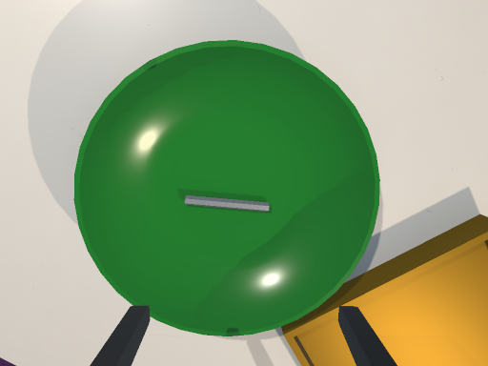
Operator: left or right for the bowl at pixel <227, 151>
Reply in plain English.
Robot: Easy: left.
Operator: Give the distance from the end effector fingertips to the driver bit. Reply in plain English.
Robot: approx 4.0 in
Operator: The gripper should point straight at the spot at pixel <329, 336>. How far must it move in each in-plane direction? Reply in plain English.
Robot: 2.6 in right and 3.8 in down to line up with the spot at pixel <329, 336>.
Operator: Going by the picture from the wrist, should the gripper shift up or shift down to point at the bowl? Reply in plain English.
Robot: It's up.
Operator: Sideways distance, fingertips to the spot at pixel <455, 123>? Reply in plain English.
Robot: About 5.6 in right, I think.
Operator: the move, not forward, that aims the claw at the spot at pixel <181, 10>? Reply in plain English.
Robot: Move 1.5 in left and 5.1 in up.
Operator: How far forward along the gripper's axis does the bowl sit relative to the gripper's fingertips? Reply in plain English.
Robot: Close to 4.2 in.
